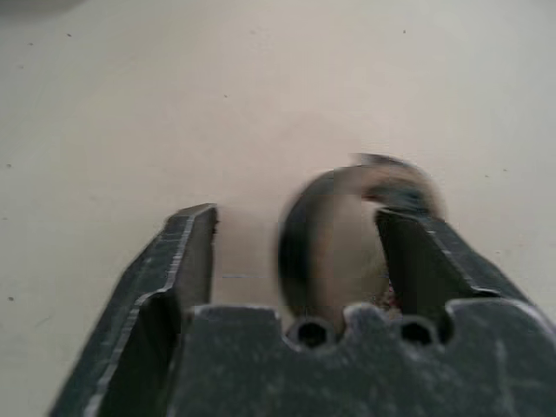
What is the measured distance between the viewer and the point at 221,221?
0.343 ft

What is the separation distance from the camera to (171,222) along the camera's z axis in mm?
87

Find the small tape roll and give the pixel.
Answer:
(352, 234)

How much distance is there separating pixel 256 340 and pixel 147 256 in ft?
0.097

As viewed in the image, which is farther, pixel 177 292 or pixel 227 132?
pixel 227 132

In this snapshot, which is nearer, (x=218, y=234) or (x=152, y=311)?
(x=152, y=311)

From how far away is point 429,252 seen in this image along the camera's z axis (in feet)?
0.242

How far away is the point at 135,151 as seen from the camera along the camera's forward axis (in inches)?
4.28

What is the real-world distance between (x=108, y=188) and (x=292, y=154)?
0.192 feet

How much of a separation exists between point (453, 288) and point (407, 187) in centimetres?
4.3

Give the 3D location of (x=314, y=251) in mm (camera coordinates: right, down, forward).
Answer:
(11, 13, 97)

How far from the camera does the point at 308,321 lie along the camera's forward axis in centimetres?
6.1

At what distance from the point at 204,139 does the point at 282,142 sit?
0.026 m

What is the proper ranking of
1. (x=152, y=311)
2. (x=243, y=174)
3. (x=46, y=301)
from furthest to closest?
(x=243, y=174) → (x=46, y=301) → (x=152, y=311)

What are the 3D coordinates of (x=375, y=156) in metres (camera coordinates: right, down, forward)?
(0.033, -0.016, 0.113)

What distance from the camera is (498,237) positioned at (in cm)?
11.6

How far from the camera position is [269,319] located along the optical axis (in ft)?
0.189

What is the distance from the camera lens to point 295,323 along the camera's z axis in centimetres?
6.1
